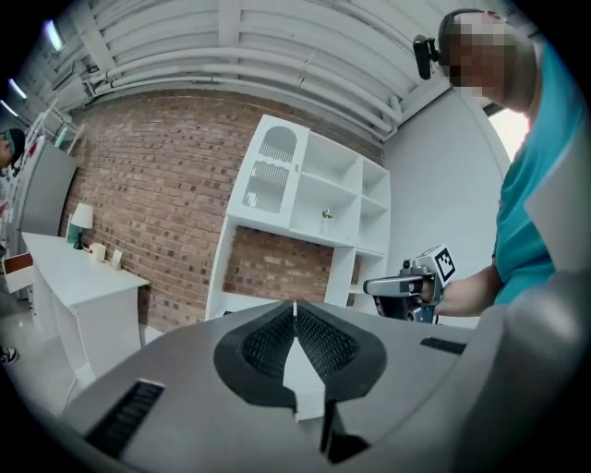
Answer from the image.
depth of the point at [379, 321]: 0.063 m.
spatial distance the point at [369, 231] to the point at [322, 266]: 0.462 m.
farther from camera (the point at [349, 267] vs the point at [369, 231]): The point at [369, 231].
